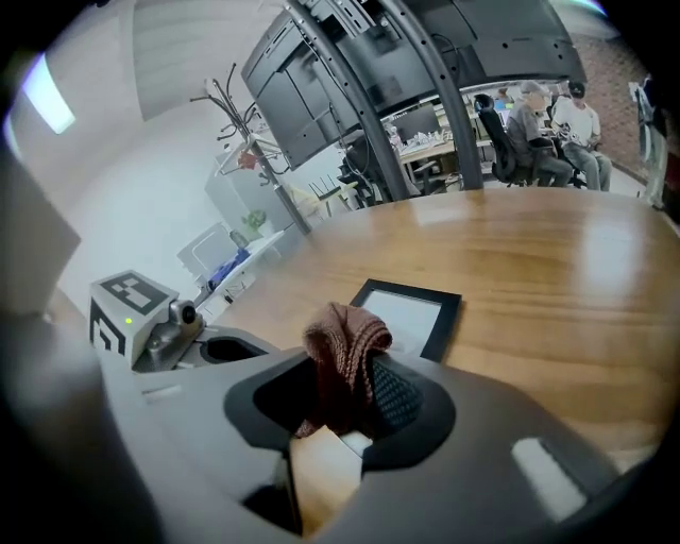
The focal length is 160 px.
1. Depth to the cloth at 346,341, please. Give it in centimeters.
About 9.1 centimeters.
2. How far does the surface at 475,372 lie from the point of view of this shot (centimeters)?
Its depth is about 8.6 centimeters.
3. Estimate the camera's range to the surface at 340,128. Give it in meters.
0.448 meters from the camera.
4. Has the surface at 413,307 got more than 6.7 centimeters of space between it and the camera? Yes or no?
yes
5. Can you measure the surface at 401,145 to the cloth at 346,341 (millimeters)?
My estimate is 2666 millimeters.
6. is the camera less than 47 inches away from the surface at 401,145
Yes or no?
no
